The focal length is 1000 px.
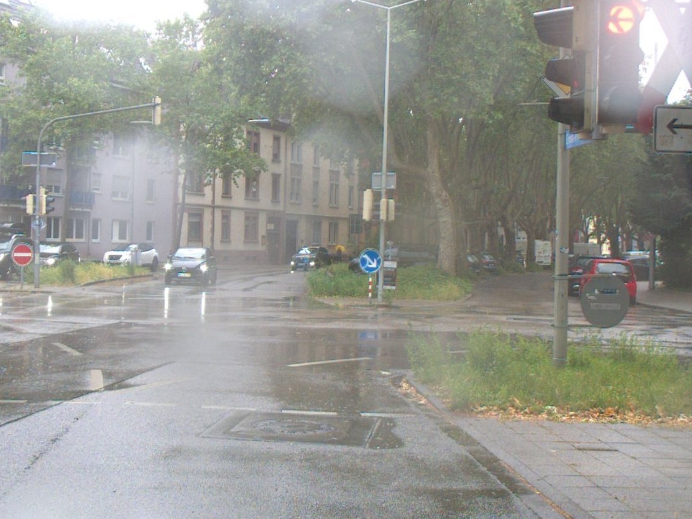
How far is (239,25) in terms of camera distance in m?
34.7

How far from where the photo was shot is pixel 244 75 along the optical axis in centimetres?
3830

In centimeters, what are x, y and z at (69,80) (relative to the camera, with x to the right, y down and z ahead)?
(-1502, -928, 5338)

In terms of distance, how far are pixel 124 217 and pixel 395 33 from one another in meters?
38.5

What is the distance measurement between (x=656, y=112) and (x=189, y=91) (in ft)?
188

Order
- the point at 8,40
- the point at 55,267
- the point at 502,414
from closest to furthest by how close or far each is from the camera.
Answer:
the point at 502,414 < the point at 55,267 < the point at 8,40

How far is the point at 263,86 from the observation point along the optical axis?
4451 centimetres

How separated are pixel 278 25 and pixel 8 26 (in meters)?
25.0

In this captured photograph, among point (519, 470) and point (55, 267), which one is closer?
point (519, 470)

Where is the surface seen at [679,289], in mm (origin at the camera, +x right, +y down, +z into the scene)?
(13998, 1212, 43849)

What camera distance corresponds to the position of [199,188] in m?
67.3

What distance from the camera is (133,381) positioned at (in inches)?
409

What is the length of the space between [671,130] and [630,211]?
60 cm

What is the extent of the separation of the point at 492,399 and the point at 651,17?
381cm

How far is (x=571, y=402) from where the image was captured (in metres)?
9.67

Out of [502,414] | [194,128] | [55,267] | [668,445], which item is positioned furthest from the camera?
[194,128]

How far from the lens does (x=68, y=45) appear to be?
166 feet

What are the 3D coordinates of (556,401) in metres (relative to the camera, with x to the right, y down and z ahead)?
(1.96, 1.27, 9.66)

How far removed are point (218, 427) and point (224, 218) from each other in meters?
70.5

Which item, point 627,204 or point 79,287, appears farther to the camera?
point 79,287

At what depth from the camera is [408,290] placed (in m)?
32.7

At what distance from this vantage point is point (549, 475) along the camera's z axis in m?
7.17

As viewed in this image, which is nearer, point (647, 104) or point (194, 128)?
point (647, 104)
